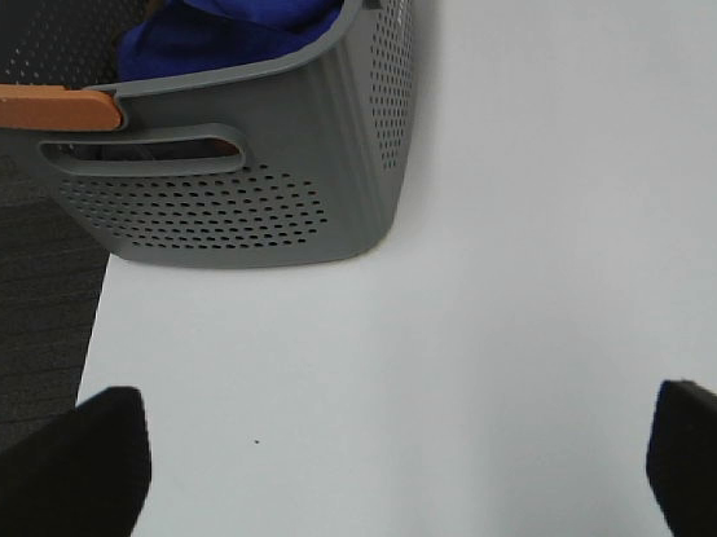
How far to the side of the end effector does the grey perforated basket at pixel 272,186 lie? Round it.
Left: 7 cm
Advance the TCP 20 cm along its approach direction: would it remain short of the royal-blue towel at pixel 227,18?
Yep
how much sideways and how much vertical for the gripper to target the royal-blue towel at pixel 227,18
Round it.
Left: 12 cm; up: 7 cm
